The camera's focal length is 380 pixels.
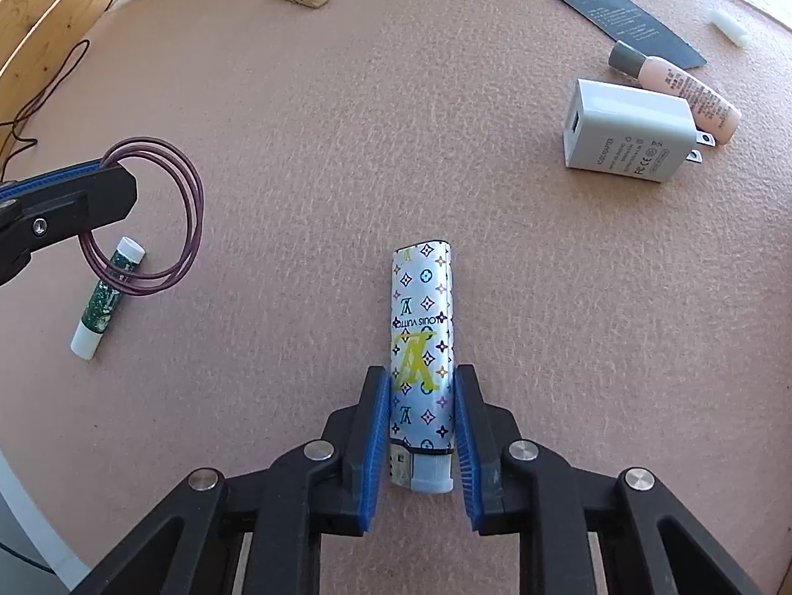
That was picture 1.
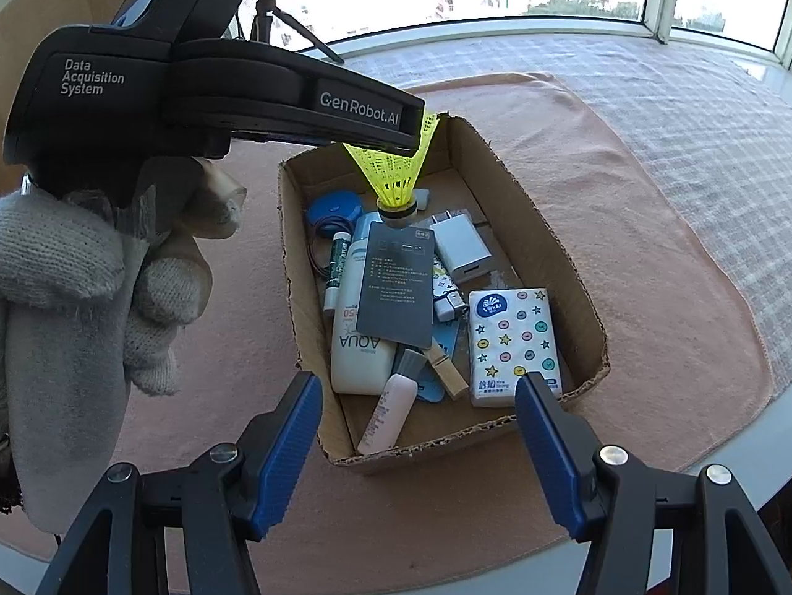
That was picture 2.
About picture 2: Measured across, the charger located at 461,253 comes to 4 cm.
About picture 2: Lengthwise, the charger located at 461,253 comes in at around 5 cm.
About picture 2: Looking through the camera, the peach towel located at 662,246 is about 30 cm away.
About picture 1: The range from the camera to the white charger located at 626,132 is 11 cm.
